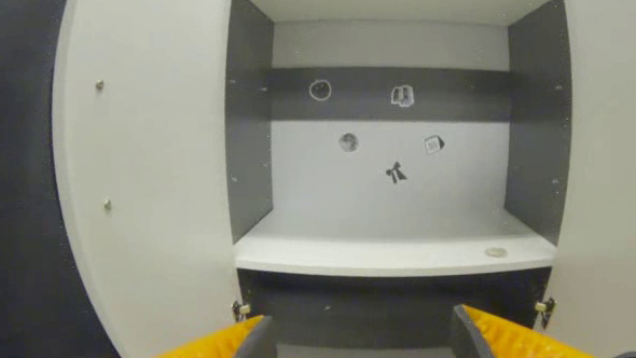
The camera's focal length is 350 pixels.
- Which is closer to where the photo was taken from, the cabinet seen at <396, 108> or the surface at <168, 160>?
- the surface at <168, 160>
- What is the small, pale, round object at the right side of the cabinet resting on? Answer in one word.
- Shelf
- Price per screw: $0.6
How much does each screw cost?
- $0.6 per screw
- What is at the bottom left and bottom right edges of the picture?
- They are the orange and dark grey fingers of a gripper.
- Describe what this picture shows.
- A gripper with orange and dark fingers faces an open white and grey cabinet with a few small stickers or cutouts on its back panel and a small round object on its shelf.
